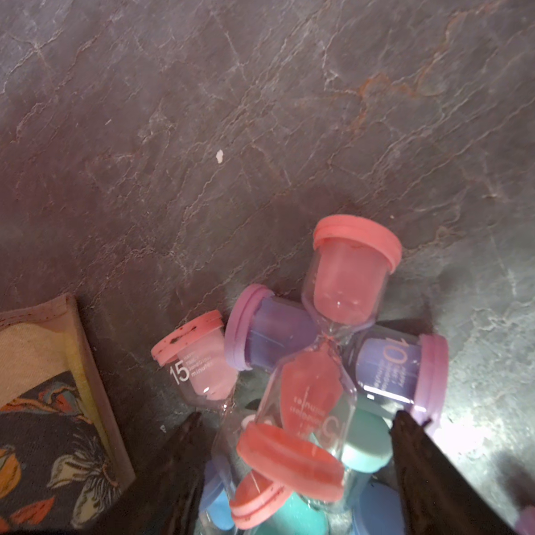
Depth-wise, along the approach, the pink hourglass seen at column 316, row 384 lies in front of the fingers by 2.4 centimetres.
